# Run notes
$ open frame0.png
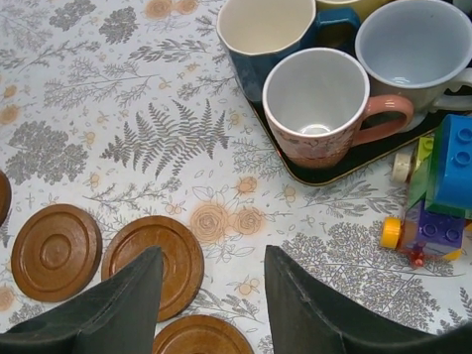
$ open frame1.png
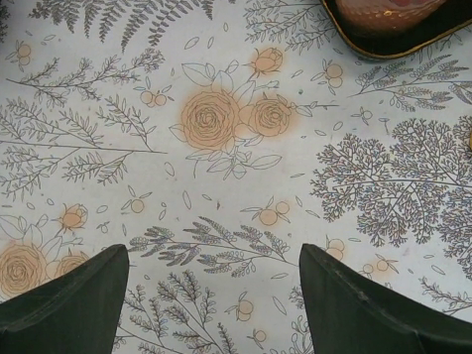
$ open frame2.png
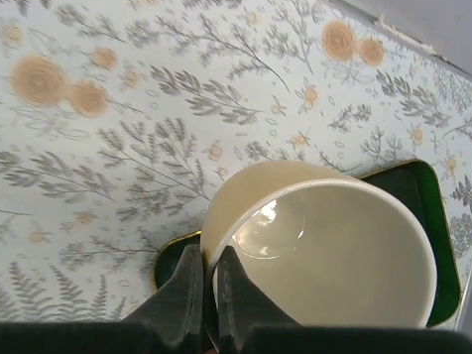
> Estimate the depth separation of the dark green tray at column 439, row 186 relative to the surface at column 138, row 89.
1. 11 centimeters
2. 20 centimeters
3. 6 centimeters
1.
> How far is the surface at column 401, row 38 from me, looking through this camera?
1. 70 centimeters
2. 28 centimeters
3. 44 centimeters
3.
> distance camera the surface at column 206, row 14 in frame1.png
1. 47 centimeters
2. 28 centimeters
2.
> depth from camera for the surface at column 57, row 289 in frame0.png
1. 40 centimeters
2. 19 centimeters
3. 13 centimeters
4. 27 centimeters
1.
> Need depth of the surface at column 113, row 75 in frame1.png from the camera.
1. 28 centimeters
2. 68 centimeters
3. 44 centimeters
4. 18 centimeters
1.
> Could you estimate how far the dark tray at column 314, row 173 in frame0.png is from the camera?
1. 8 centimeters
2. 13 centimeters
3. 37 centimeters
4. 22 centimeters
3.
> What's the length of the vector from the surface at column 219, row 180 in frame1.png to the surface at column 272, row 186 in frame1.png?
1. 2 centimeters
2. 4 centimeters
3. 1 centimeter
2.
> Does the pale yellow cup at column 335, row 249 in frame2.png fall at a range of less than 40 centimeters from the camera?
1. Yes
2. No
1.
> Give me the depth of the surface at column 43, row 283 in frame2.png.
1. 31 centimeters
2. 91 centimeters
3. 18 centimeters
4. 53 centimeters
1.
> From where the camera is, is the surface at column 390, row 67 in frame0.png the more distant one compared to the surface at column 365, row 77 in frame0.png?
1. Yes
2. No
1.
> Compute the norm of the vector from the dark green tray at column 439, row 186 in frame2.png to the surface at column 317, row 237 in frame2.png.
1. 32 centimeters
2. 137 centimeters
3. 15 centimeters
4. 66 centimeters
1.
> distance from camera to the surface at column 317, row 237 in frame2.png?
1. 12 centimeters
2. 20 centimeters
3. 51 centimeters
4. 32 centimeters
2.
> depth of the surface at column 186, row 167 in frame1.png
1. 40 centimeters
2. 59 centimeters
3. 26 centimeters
3.
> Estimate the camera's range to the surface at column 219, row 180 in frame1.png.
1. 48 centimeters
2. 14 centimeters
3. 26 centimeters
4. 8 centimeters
3.
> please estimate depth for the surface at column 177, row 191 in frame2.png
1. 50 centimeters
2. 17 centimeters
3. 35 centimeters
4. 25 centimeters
3.
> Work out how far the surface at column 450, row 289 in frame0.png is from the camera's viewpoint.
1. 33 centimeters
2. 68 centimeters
1.
